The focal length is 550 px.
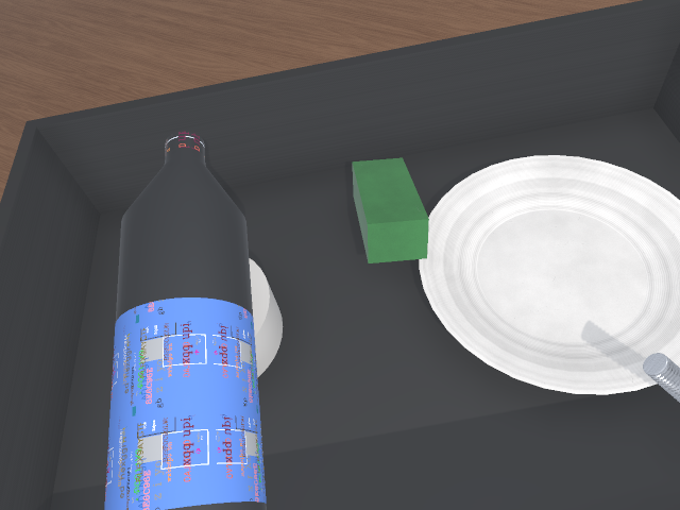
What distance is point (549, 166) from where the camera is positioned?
50.6cm

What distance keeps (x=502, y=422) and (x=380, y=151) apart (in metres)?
0.287

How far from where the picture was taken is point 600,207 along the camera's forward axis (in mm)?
486

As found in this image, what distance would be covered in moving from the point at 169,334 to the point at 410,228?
198 millimetres

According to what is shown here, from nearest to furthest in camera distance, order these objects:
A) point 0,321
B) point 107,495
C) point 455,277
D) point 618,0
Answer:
1. point 107,495
2. point 0,321
3. point 455,277
4. point 618,0

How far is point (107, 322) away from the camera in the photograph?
1.614 feet

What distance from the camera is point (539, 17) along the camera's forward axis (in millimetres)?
682

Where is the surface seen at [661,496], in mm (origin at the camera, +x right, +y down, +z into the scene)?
(207, 155, 355)

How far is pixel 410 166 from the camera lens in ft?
1.827

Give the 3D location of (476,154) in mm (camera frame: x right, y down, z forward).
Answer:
(137, -101, 554)

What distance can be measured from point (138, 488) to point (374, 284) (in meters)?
0.256

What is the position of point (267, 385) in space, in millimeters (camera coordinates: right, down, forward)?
(-58, 103, 436)

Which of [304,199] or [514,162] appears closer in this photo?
[514,162]

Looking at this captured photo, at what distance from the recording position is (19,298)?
41.2cm

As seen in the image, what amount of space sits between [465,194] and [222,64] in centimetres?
38.9

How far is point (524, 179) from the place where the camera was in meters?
0.506

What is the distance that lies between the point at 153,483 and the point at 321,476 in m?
0.143

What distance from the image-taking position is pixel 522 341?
42.2cm

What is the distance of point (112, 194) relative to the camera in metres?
0.555

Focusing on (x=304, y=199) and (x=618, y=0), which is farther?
(x=618, y=0)

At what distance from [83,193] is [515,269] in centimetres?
41.5

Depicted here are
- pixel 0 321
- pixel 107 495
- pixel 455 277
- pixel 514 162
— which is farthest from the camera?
pixel 514 162
